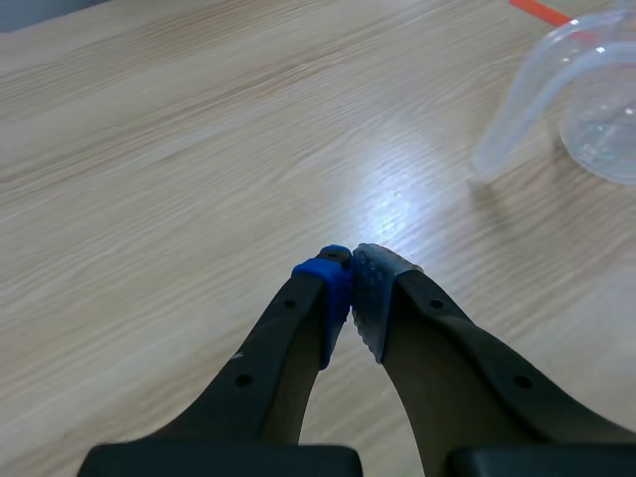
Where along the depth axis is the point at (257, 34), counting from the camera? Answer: roughly 13.7 inches
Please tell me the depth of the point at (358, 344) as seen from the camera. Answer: roughly 7.5 inches
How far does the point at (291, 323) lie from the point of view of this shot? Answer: roughly 3.5 inches
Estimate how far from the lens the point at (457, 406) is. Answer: roughly 3.2 inches
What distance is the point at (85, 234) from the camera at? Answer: roughly 9.2 inches
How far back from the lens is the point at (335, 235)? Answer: roughly 8.9 inches
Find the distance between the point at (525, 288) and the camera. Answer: roughly 8.0 inches
